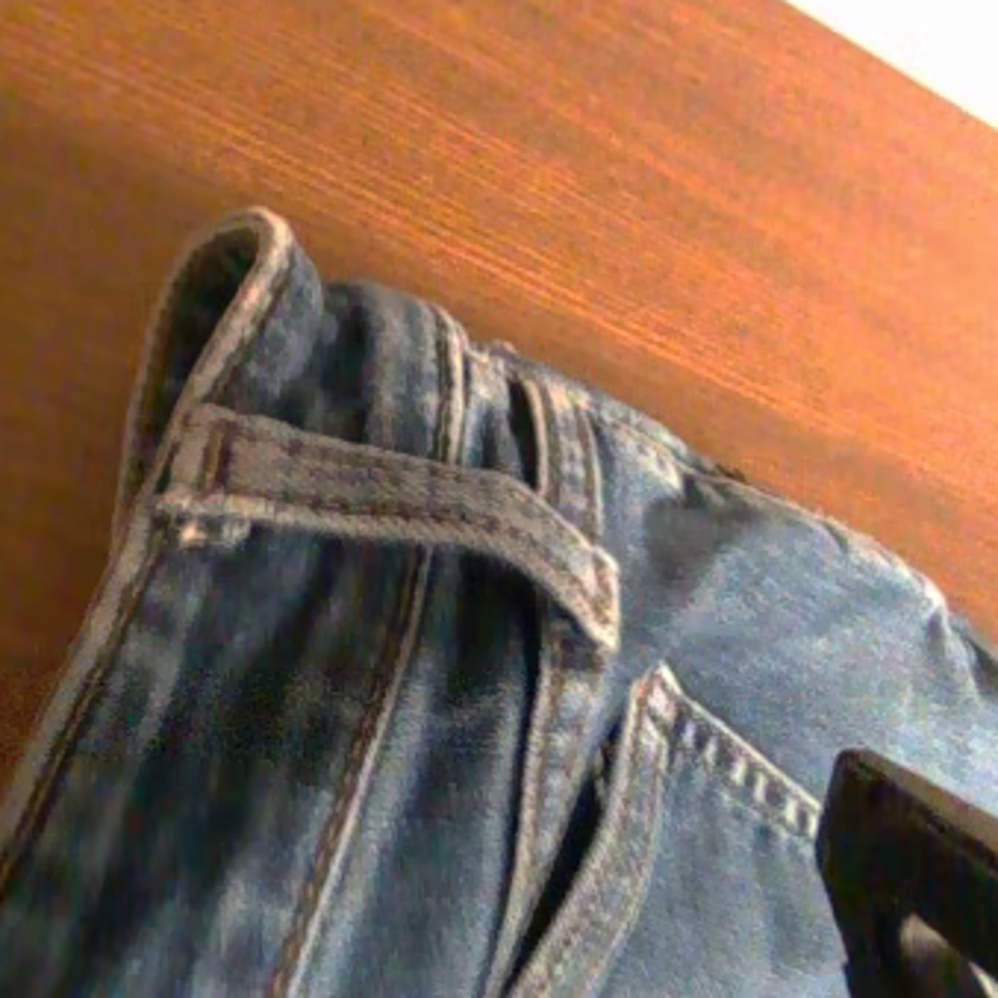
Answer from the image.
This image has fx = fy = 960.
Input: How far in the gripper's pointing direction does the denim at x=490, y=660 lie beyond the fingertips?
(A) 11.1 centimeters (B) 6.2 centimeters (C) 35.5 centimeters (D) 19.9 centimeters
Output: (B)
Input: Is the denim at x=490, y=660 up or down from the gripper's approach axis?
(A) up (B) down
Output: (B)
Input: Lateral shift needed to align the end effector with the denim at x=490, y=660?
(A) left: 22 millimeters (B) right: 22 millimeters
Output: (B)
